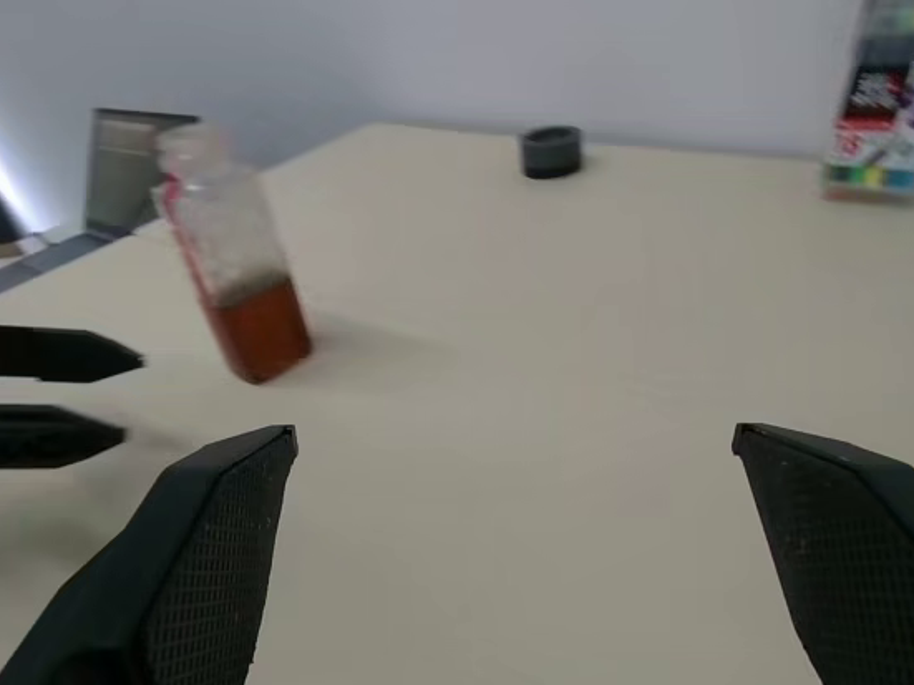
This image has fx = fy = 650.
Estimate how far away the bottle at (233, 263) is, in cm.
38.1
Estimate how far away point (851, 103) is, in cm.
49.3
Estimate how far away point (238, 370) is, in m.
0.425
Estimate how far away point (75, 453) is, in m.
0.279
